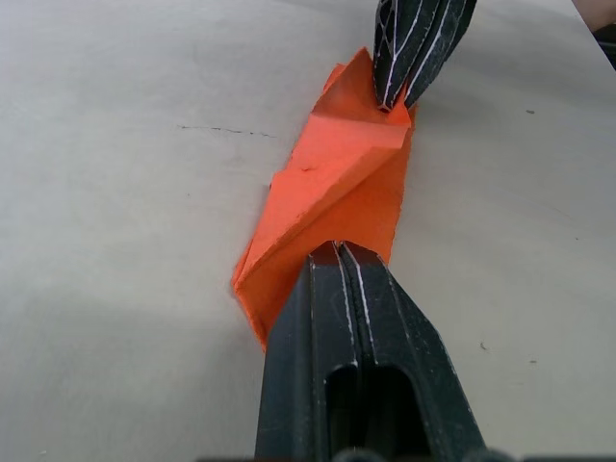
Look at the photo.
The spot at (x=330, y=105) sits 14.1 centimetres from the camera.
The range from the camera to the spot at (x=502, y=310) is 10.5 centimetres.
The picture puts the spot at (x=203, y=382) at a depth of 8.2 centimetres.
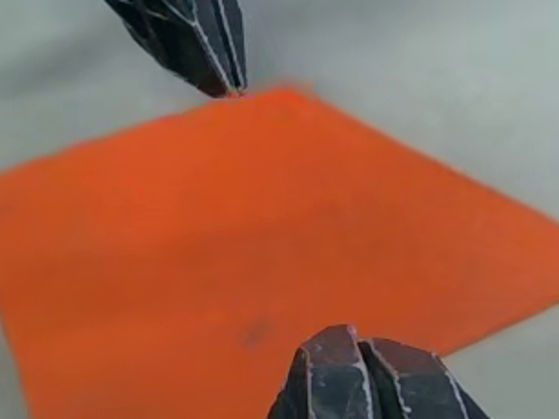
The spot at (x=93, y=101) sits 20.6 centimetres from the camera.
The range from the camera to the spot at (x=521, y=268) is 17.3 centimetres.
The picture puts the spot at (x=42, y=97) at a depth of 20.7 centimetres.
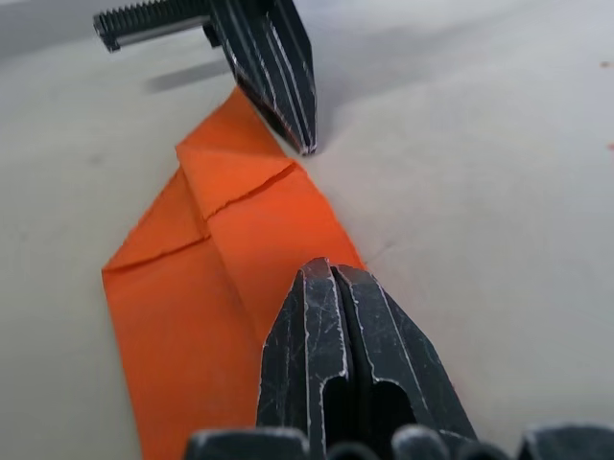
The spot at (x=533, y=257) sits 11.1 centimetres from the camera.
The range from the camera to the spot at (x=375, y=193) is 13.0 centimetres.
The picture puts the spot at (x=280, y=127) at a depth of 15.0 centimetres.
